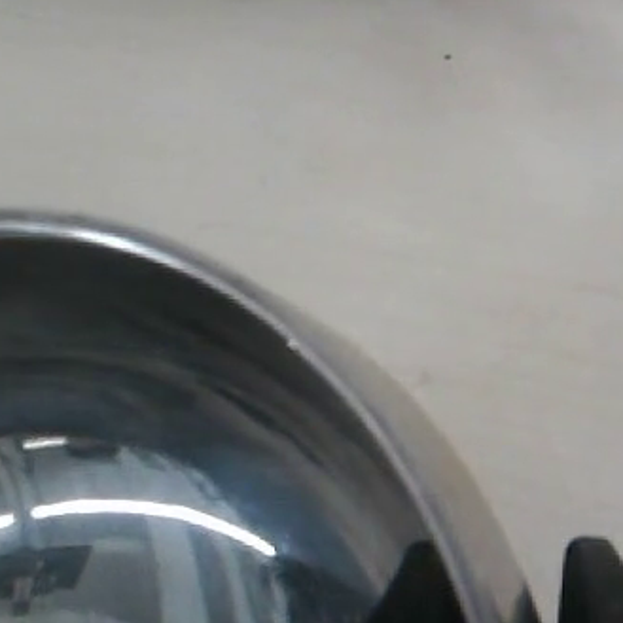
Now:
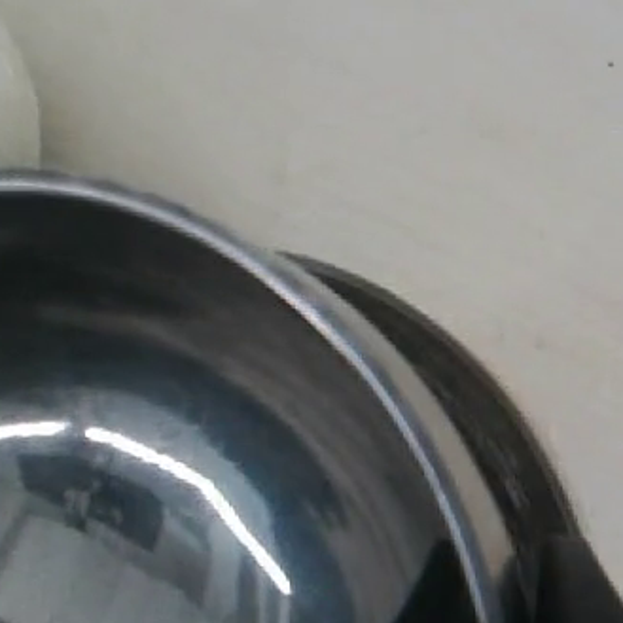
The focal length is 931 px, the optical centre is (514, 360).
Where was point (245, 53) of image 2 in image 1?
[46, 175]
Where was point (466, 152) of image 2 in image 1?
[287, 201]
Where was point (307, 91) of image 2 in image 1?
[113, 191]
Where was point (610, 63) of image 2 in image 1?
[425, 66]
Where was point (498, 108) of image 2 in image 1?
[314, 146]
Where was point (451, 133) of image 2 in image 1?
[268, 187]
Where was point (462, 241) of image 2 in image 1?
[298, 296]
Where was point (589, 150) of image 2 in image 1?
[420, 158]
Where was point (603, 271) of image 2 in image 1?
[461, 282]
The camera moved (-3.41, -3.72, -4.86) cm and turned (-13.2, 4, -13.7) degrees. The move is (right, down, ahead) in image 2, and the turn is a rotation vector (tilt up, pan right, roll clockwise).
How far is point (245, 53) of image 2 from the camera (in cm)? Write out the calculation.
Same point in image 1: (46, 175)
Lens distortion: small
Without the rotation = (46, 175) rotated by (13.2, -4, 13.7) degrees = (6, -207)
Parallax in y = -207 - 53 = -260 px
Pixels from centre = -207 - 360 = -567 px
Depth = (focal length × move down - pixels from centre × move ahead) / parallax = (931 × (-3.72) - (-567) × (-4.86)) / (-260) = (-3463.32 - 2755.62) / (-260) = -6218.94 / (-260) = 23.9 cm
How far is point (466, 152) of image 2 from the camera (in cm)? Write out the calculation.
Same point in image 1: (287, 201)
Lens distortion: small
Without the rotation = (287, 201) rotated by (13.2, -4, 13.7) degrees = (273, -101)
Parallax in y = -101 - 152 = -253 px
Pixels from centre = -101 - 360 = -461 px
Depth = (focal length × move down - pixels from centre × move ahead) / parallax = (931 × (-3.72) - (-461) × (-4.86)) / (-253) = (-3463.32 - 2240.46) / (-253) = -5703.78 / (-253) = 22.5 cm
